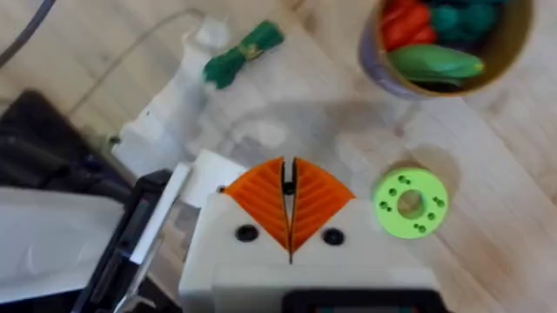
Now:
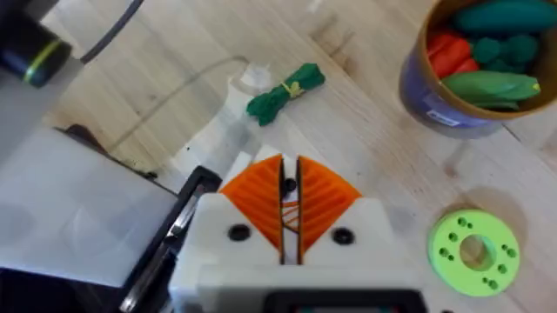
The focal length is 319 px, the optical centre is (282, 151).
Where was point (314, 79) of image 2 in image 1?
[274, 39]
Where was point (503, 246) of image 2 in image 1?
[434, 198]
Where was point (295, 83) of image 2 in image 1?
[253, 46]
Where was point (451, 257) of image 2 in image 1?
[389, 209]
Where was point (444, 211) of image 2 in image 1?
[388, 168]
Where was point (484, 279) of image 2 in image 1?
[415, 225]
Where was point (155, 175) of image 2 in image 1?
[117, 140]
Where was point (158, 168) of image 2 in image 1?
[120, 133]
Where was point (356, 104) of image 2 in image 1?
[314, 65]
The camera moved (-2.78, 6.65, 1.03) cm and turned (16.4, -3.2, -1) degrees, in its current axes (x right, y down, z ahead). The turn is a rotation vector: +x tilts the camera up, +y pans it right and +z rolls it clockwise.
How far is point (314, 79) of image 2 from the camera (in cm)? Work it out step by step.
In image 1: (274, 39)
Lens distortion: small
With the camera's turn undone = (274, 39) rotated by (-16.4, 3.2, 1) degrees = (293, 135)
Shift in y = 135 - 79 = 56 px
Pixels from centre = 135 - 151 = -16 px
Depth = (focal length · move down - pixels from centre · move ahead) / shift = (319 · 6.65 - (-16) · 1.03) / 56 = (2121.35 - (-16.48)) / 56 = 2137.83 / 56 = 38.2 cm
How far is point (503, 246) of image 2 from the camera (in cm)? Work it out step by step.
In image 1: (434, 198)
Lens distortion: small
With the camera's turn undone = (434, 198) rotated by (-16.4, 3.2, 1) degrees = (470, 305)
Shift in y = 305 - 246 = 59 px
Pixels from centre = 305 - 151 = 154 px
Depth = (focal length · move down - pixels from centre · move ahead) / shift = (319 · 6.65 - 154 · 1.03) / 59 = (2121.35 - 158.62) / 59 = 1962.73 / 59 = 33.3 cm
